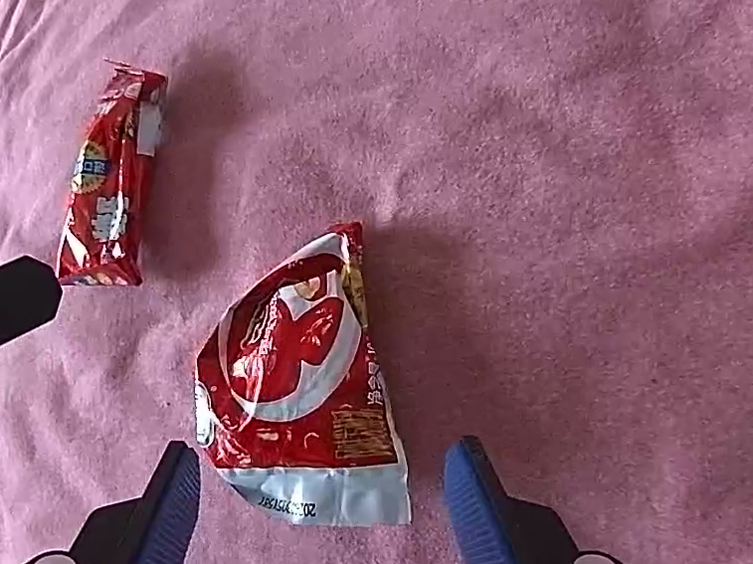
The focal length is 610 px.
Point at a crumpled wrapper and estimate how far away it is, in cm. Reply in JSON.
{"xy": [306, 387], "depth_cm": 17.7}
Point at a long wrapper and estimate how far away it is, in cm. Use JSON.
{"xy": [112, 180], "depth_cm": 25.2}
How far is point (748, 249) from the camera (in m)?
0.150
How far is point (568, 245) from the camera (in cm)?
17.6
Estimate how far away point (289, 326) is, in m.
0.186
